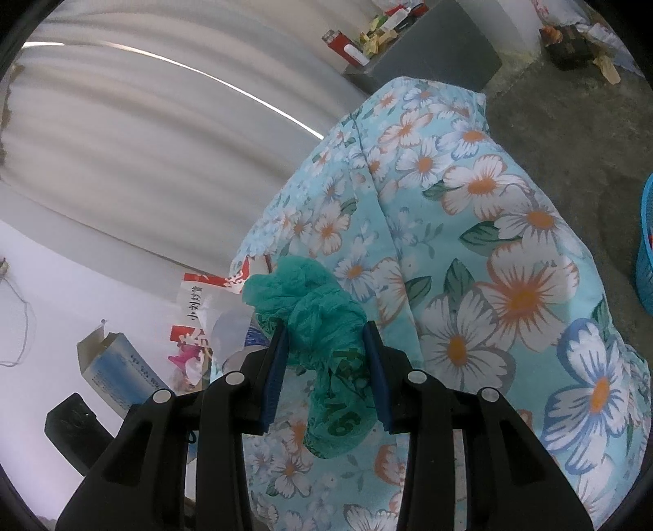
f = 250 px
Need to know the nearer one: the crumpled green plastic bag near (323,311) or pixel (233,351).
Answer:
That would be the crumpled green plastic bag near (323,311).
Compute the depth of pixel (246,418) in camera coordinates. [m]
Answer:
Roughly 0.06 metres.
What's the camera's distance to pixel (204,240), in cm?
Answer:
I'd estimate 132 centimetres.
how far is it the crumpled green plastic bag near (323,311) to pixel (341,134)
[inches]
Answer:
13 inches or so.
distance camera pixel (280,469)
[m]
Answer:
That's 0.20 metres.
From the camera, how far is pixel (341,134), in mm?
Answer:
It's about 362 millimetres away.
